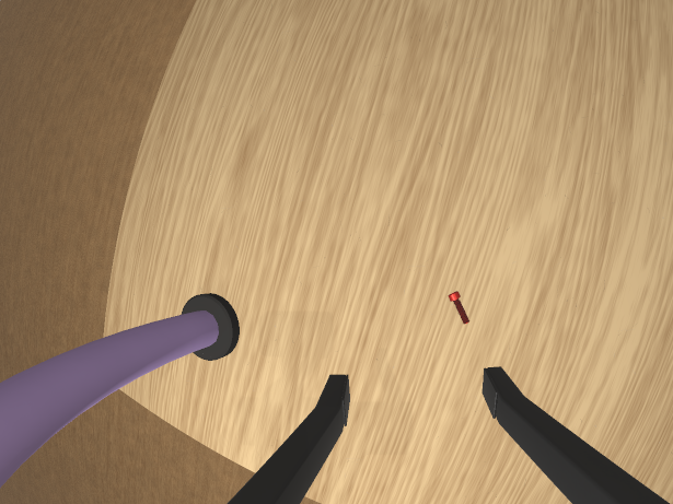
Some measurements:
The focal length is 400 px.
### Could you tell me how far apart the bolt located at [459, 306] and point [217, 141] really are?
15.1 in.

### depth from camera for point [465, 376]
16.3 in.

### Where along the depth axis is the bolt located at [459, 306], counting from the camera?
16.1 in.

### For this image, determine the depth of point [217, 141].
20.5 in.

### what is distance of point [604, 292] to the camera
14.3 in.

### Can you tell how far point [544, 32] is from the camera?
15.0 in.

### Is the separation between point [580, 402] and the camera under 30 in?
Yes.

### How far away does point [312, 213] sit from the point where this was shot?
18.6 in.

